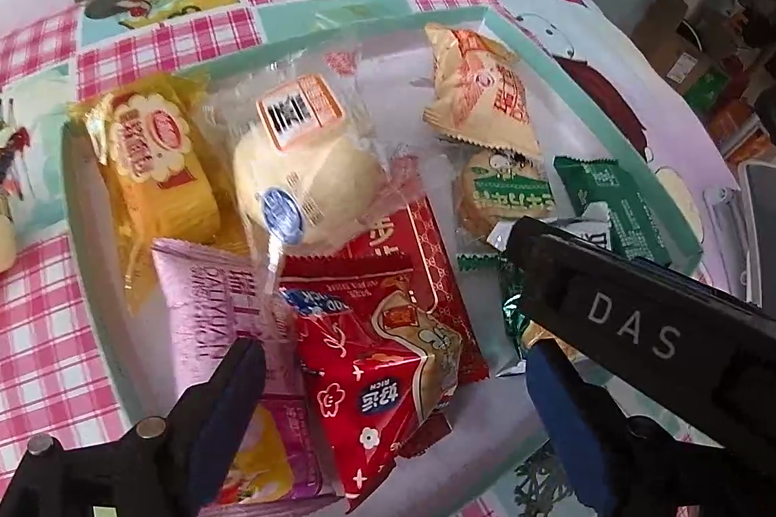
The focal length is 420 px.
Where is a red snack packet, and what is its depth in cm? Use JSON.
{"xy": [381, 361], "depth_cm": 11.8}
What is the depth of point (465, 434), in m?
0.164
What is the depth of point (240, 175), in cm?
14.2
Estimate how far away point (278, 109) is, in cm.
14.0
